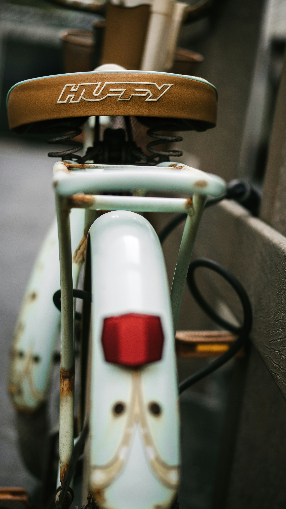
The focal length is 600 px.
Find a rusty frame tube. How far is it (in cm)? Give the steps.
Pixel: (66, 337)
Endpoints: (62, 197), (62, 480)
Span in the image = 480 - 197 = 283 px
True span ~ 31.1 cm
Depth = focal length * true span / span in the image = 600 * 31.1 / 283 = 65.9 cm
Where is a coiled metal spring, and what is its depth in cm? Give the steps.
Pixel: (164, 140)
Endpoints: (159, 162), (165, 124)
Span in the image = sqrt((165 - 159)**2 + (162 - 124)**2) = 38 px
True span ~ 4.8 cm
Depth = focal length * true span / span in the image = 600 * 4.8 / 38 = 75.8 cm
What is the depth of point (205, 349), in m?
0.980
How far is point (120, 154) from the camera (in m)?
0.777
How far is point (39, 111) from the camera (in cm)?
69.3
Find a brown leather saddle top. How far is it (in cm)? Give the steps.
Pixel: (114, 98)
Endpoints: (7, 100), (216, 98)
Span in the image = sqrt((216 - 7)**2 + (100 - 98)**2) = 209 px
True span ~ 23.7 cm
Depth = focal length * true span / span in the image = 600 * 23.7 / 209 = 68.0 cm
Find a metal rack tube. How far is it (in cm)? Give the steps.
Pixel: (185, 255)
Endpoints: (174, 333), (199, 194)
Span in the image = sqrt((199 - 174)**2 + (333 - 194)**2) = 141 px
True span ~ 14.9 cm
Depth = focal length * true span / span in the image = 600 * 14.9 / 141 = 63.4 cm
